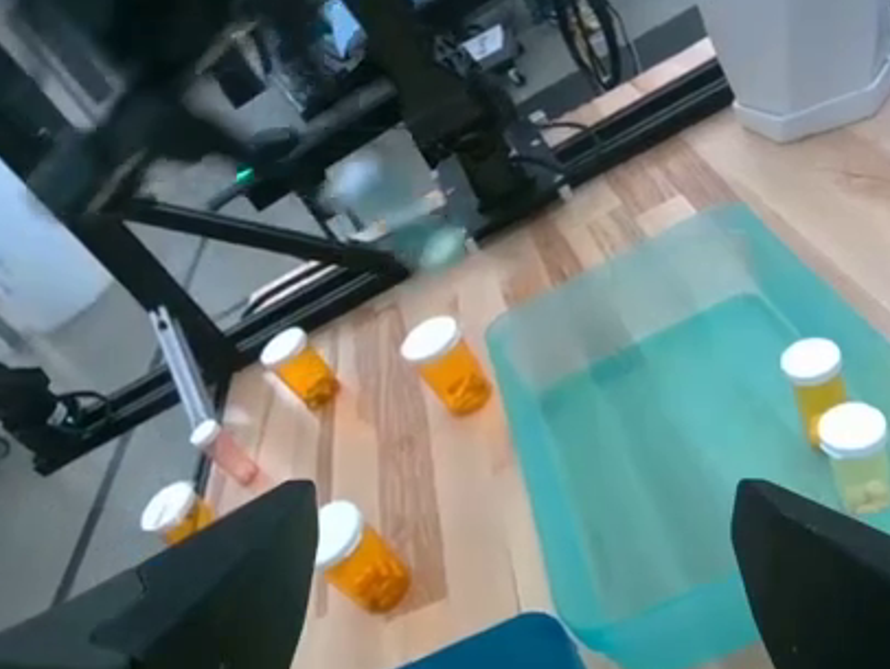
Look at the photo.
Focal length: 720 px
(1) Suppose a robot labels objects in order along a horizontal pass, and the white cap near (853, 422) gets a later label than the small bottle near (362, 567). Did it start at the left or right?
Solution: left
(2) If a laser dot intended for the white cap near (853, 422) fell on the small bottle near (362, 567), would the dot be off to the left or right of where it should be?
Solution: left
